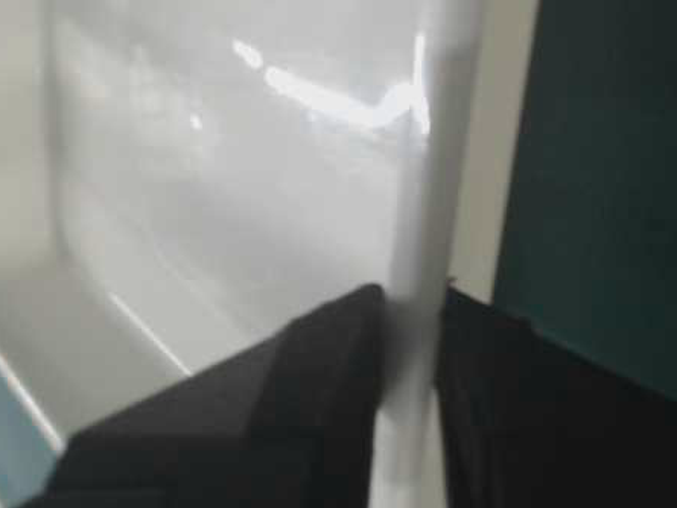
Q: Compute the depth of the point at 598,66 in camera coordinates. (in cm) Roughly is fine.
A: 16 cm.
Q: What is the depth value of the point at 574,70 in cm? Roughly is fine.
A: 16 cm.
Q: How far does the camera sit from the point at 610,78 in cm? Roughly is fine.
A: 16 cm.
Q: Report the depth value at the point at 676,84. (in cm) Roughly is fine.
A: 15 cm.
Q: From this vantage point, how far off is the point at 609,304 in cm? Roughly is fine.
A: 17 cm.
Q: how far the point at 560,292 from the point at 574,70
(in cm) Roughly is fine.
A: 4 cm.
